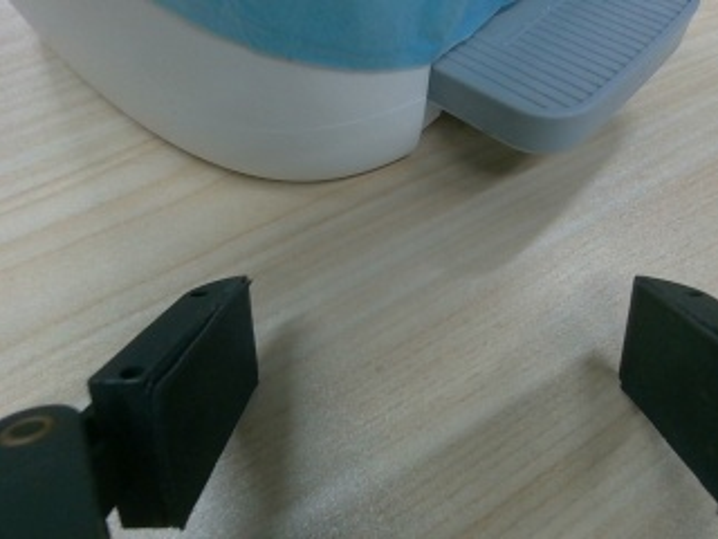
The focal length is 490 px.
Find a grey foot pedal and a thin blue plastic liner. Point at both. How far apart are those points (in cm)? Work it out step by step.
Grey foot pedal: at (535, 81), depth ≈ 10.9 cm
Thin blue plastic liner: at (353, 34), depth ≈ 9.6 cm
Offset across the image ≈ 4.0 cm
Depth offset = 10.9 - 9.6 = 1.3 cm
Distance = √(offset across the image² + depth offset²) = √(4.0² + 1.3²) = 4.2 cm
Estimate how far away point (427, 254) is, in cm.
12.4
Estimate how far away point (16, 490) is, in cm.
4.8
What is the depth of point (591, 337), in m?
0.115
